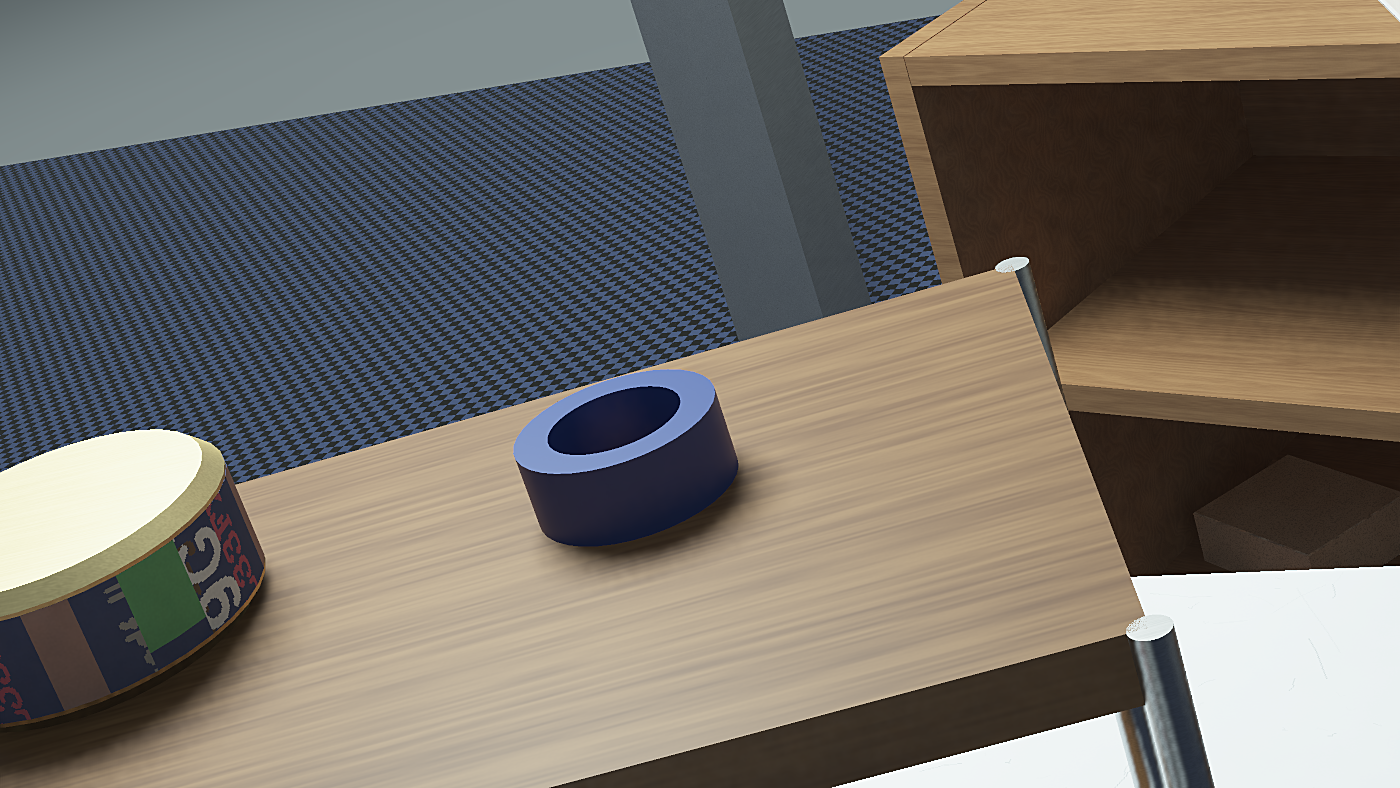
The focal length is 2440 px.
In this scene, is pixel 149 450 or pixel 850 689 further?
pixel 149 450

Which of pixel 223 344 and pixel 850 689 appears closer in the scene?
pixel 850 689

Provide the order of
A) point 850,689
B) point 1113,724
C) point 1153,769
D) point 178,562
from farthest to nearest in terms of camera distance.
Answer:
point 1113,724, point 1153,769, point 178,562, point 850,689

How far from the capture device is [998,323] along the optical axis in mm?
590

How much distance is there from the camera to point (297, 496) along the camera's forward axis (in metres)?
0.62

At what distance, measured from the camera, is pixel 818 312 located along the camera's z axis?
320.8 centimetres

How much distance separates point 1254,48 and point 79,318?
12.928 ft

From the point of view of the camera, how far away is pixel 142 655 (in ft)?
1.77

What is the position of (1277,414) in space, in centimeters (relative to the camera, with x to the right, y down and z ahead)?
(30.4, 1.1, 128.4)

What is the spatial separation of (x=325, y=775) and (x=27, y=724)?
91 mm

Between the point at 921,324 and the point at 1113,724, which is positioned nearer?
the point at 921,324

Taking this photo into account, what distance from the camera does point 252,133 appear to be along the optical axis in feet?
18.78

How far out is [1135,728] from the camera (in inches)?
26.45

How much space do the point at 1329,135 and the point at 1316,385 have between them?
0.32 metres

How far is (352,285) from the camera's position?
4511 millimetres

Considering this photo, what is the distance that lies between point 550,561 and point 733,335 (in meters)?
3.21

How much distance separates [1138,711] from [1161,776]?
24 mm

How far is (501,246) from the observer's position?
4460 mm

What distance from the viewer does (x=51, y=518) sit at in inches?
22.11

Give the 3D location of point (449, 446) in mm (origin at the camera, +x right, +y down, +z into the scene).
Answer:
(-64, 13, 622)

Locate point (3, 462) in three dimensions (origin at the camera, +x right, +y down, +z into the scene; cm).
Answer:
(-120.3, 11.8, 421.1)

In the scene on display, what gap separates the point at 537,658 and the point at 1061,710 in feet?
0.37

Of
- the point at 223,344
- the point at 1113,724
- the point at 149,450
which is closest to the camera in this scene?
the point at 149,450
